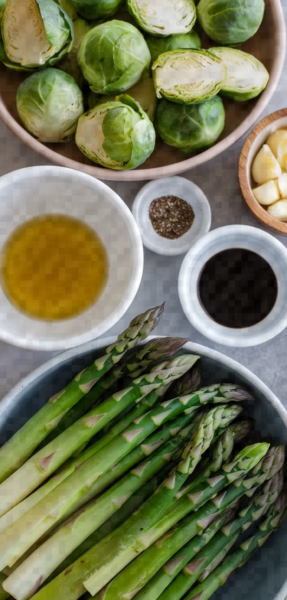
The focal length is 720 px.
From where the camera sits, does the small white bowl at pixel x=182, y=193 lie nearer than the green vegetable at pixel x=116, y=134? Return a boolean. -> false
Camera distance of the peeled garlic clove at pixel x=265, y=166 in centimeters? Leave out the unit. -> 42.0
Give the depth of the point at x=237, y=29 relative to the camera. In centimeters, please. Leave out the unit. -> 40.0
